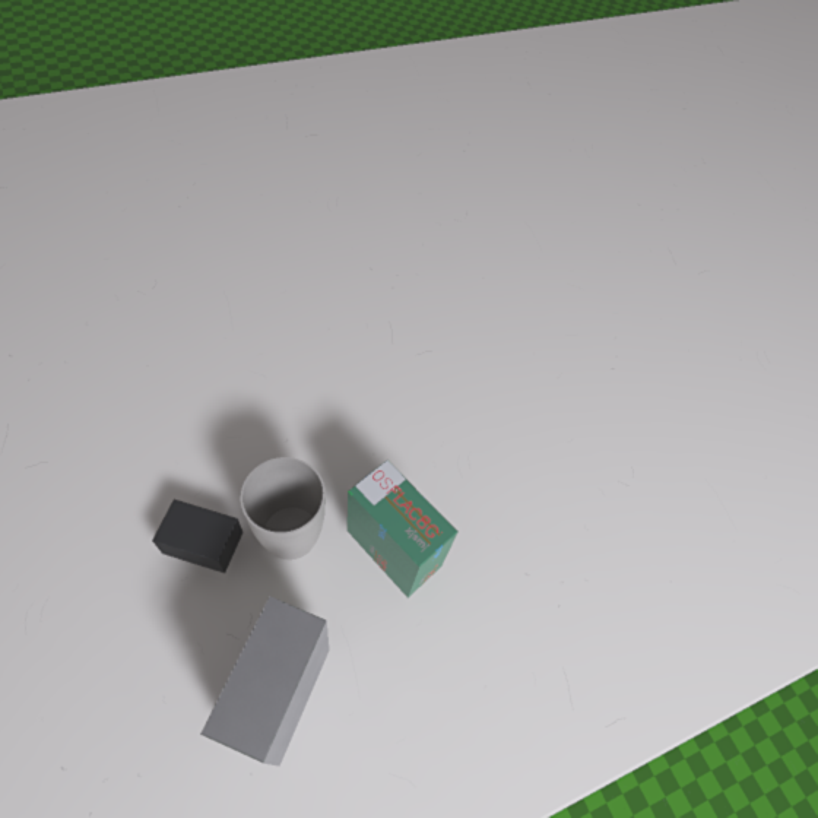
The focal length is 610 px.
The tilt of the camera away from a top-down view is 32 deg.
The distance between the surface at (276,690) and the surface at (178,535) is 154 mm.
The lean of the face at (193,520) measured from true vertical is 90 deg.
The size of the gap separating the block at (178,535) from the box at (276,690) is 61 mm.
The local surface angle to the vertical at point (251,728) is 90 deg.
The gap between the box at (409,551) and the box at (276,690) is 66 mm.
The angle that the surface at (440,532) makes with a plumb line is 89 deg.
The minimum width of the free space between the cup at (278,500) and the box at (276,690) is 44 mm.
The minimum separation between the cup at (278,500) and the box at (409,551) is 15 mm.
